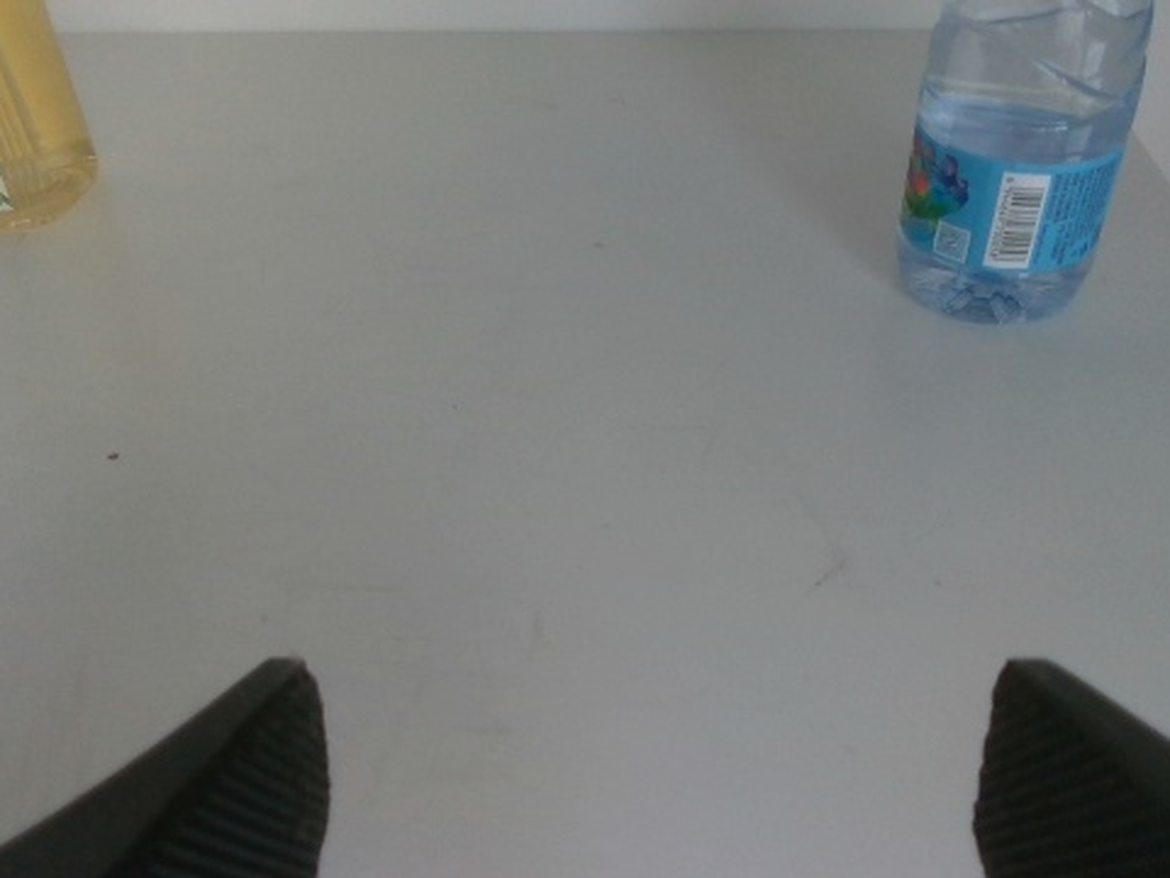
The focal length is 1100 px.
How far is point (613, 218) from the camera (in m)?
0.437
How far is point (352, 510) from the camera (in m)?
0.314
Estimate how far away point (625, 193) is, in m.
0.452
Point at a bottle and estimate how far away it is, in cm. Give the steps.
Location: (1029, 93)
Edge pixels: (915, 137), (1118, 170)
Size in pixels = sqrt((1118 - 915)**2 + (170 - 137)**2) = 206 px
Physical size ~ 6.0 cm
Depth = focal length * physical size / size in pixels = 1100 * 6.0 / 206 = 32.0 cm
